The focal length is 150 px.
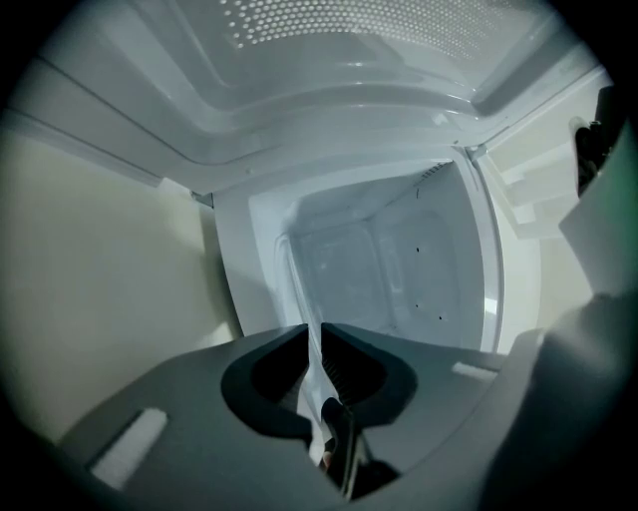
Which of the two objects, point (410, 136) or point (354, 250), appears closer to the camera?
point (410, 136)

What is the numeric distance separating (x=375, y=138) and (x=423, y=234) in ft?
0.534

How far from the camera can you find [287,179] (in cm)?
8.7

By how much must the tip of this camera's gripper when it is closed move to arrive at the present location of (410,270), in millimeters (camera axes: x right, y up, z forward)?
(158, 22, 134)

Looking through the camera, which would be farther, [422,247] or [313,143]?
[422,247]

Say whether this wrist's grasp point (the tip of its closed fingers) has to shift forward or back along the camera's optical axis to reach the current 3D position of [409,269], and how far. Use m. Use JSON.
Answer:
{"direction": "forward", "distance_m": 0.138}

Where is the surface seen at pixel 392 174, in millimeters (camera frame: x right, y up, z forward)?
(61, 65, 107)

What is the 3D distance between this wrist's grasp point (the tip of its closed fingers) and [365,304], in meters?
0.263

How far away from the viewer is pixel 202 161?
5.2cm

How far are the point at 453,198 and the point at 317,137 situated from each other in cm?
13.2

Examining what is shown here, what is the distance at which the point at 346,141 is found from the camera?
0.067m

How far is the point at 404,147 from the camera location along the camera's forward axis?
0.078m

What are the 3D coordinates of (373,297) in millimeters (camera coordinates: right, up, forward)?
(134, -106, 340)

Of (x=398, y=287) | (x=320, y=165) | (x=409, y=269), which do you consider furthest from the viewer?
(x=398, y=287)

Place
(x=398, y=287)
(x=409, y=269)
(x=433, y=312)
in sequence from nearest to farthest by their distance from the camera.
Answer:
(x=433, y=312)
(x=409, y=269)
(x=398, y=287)

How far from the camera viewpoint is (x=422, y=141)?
0.072 meters

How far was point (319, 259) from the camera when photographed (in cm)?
34.5

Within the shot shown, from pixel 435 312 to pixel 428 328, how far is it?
42mm

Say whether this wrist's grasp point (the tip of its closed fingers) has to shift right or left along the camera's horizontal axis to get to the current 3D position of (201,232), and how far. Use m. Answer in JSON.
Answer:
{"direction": "left", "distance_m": 0.096}

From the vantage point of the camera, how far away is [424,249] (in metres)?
0.190

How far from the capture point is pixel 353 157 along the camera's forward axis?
0.273 ft

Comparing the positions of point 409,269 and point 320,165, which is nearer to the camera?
point 320,165

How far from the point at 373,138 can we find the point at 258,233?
0.087 m

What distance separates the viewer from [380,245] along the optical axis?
31.8 cm

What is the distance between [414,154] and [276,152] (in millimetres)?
94

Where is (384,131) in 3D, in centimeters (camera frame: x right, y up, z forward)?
(3.5, 6.4, 6.2)
